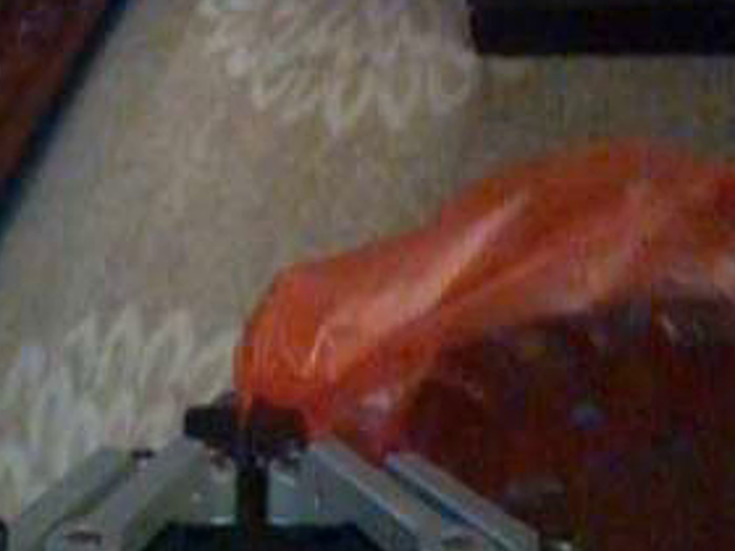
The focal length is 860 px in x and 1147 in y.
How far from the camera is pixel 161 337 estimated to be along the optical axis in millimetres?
641

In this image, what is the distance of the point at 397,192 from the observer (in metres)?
0.647

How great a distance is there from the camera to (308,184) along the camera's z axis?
0.678 meters

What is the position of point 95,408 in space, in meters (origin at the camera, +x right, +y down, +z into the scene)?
(-0.202, 0.075, 0.623)

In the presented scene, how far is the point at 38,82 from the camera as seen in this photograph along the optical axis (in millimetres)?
680

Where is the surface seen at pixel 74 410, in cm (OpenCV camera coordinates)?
(-21.9, 7.7, 62.5)

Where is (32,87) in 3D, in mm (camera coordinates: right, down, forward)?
(-280, -117, 675)

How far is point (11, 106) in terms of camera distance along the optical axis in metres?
0.657

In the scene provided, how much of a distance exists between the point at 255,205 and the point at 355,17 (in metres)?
0.175

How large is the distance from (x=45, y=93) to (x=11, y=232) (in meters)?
0.122

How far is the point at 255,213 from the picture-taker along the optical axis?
0.678 metres

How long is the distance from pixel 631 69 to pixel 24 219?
20.50 inches

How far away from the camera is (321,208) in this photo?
0.660 meters

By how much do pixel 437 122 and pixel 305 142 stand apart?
4.20 inches

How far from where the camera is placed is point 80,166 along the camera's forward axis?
0.776m

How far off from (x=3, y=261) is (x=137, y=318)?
171 mm

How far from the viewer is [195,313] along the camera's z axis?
64.2cm

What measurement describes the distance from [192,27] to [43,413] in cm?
34.5
